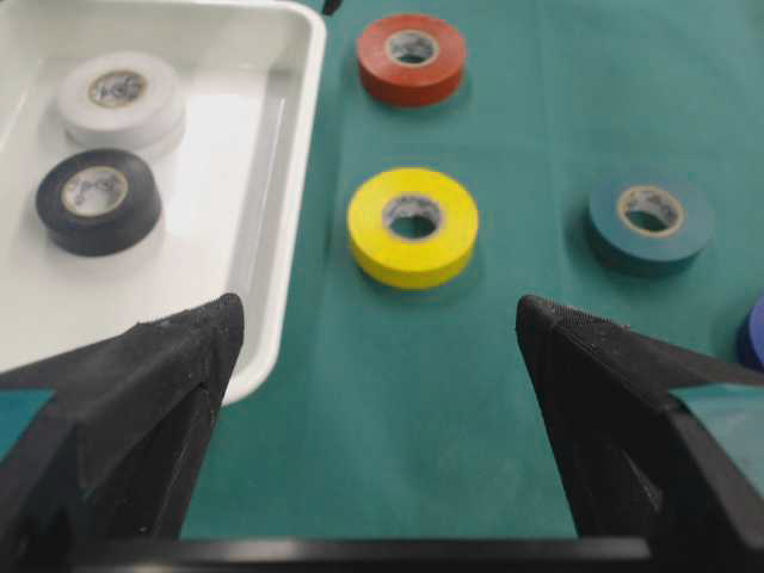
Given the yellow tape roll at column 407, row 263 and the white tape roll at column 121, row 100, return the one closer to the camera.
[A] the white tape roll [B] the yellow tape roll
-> B
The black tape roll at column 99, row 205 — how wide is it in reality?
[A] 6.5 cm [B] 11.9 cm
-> A
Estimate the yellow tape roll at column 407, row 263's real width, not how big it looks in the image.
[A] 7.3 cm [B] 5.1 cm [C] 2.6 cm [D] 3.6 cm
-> A
